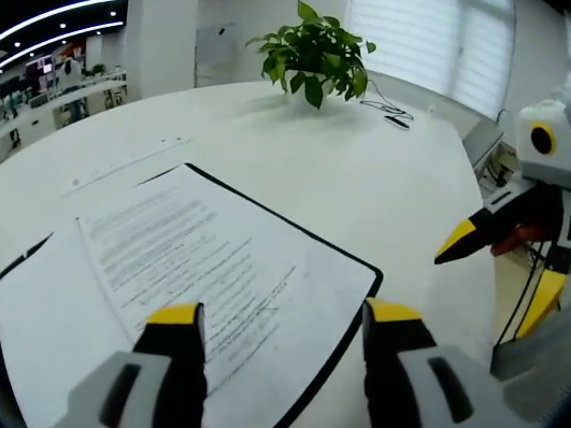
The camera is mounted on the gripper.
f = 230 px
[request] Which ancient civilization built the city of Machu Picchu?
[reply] The Inca civilization built Machu Picchu.
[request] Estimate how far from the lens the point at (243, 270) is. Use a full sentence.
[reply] The point at (243, 270) is at a depth of 7 inches.
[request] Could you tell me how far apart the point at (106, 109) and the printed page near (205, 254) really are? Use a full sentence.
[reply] The estimated distance from the printed page near (205, 254) to the point at (106, 109) is 198 inches.
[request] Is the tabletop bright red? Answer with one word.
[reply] No
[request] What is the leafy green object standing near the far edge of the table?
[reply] It is a potted plant.
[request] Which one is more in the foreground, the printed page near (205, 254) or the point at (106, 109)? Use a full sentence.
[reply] Between the point at (106, 109) and the printed page near (205, 254), the nearer to the camera turns out to be the printed page near (205, 254).
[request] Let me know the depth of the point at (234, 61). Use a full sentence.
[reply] From the look of it, the point at (234, 61) is 99 inches from the camera.
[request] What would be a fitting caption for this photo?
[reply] A robot gripper reaches toward printed papers on a white table in a bright office.
